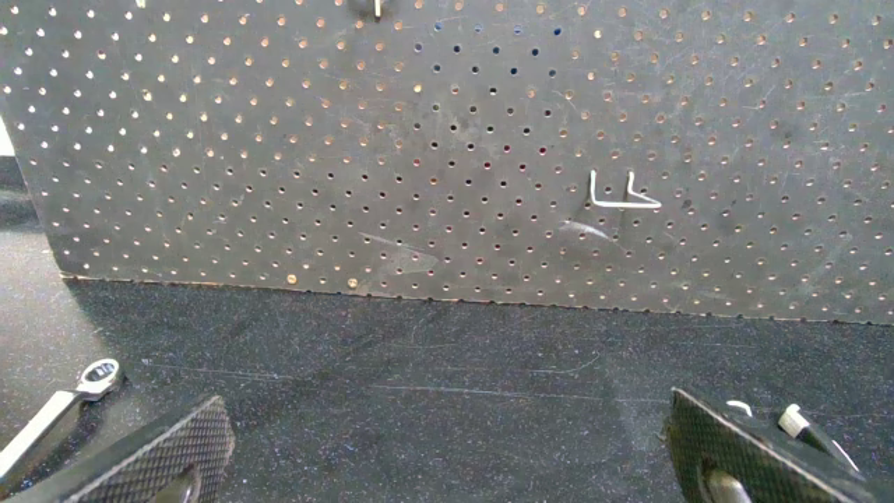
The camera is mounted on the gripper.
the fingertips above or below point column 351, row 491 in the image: above
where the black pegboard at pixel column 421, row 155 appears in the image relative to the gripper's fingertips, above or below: above
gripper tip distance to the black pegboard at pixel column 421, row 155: 0.255m
